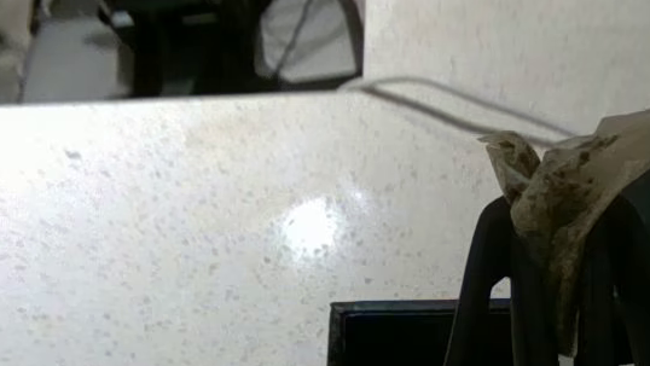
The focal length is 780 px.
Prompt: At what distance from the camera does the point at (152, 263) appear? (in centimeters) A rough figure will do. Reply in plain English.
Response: Along the camera's viewing axis, the point at (152, 263) is 46 cm out.

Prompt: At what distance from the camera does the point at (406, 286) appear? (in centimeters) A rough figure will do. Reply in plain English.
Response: Along the camera's viewing axis, the point at (406, 286) is 42 cm out.

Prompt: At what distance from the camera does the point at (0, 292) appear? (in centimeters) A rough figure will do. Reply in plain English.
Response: Along the camera's viewing axis, the point at (0, 292) is 46 cm out.

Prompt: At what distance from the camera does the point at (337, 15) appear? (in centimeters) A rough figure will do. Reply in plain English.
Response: Along the camera's viewing axis, the point at (337, 15) is 135 cm out.

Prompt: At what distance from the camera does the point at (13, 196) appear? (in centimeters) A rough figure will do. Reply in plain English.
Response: Along the camera's viewing axis, the point at (13, 196) is 50 cm out.

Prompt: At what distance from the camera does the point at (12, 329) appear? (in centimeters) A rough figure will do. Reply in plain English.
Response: Along the camera's viewing axis, the point at (12, 329) is 45 cm out.

